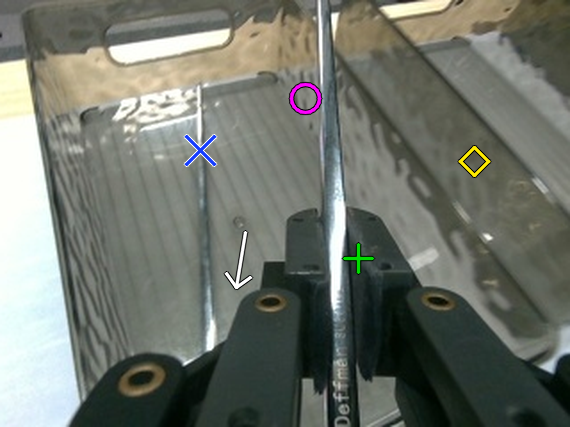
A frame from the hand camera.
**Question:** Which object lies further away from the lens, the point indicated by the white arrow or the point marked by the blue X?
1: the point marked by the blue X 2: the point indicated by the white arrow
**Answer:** 1

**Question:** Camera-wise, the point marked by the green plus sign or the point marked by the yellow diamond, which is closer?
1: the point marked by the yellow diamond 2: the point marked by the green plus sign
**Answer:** 2

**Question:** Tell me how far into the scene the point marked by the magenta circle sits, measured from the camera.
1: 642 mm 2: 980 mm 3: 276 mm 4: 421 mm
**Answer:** 3

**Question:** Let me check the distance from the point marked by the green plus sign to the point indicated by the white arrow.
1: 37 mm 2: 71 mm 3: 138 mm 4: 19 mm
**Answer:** 3

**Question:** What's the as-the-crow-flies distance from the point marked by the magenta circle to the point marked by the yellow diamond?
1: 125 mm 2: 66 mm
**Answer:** 1

